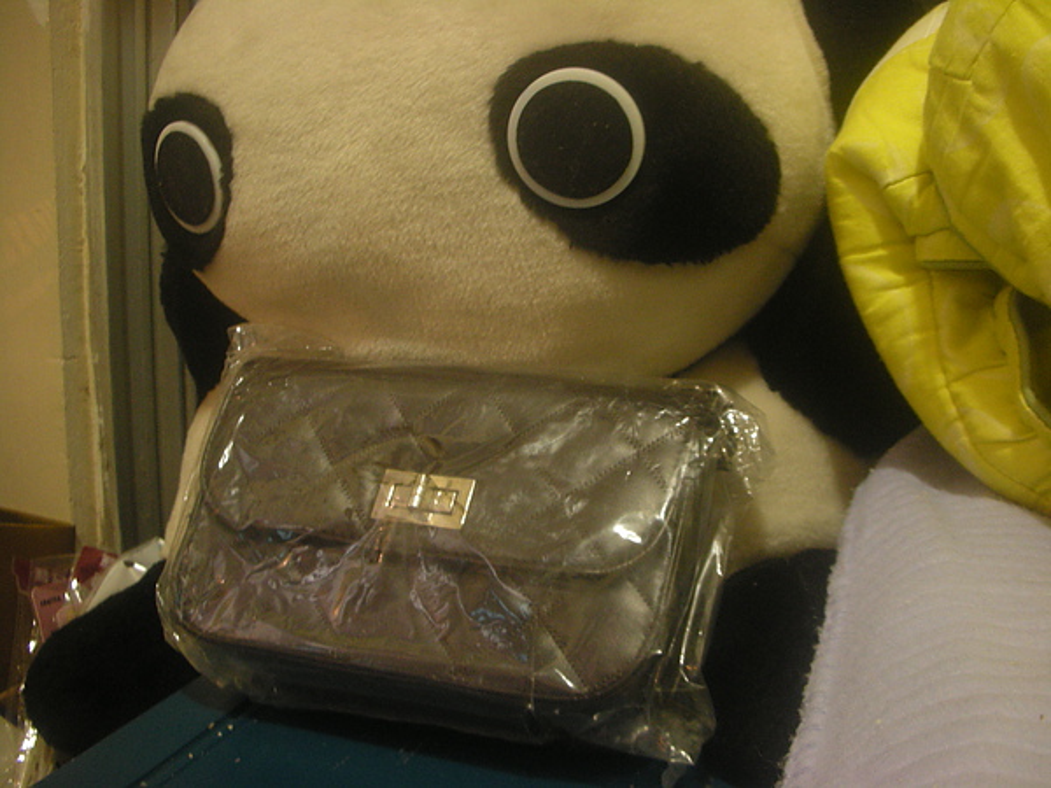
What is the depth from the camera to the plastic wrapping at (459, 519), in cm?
46.0
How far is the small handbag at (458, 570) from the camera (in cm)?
46.0
